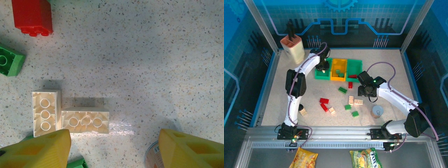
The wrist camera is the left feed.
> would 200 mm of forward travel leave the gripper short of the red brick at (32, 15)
no
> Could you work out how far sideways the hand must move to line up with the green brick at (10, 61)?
134 mm to the left
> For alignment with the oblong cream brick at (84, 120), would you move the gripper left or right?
left
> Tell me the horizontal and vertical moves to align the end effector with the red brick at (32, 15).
95 mm to the left / 75 mm up
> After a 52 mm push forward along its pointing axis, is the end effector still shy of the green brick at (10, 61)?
yes
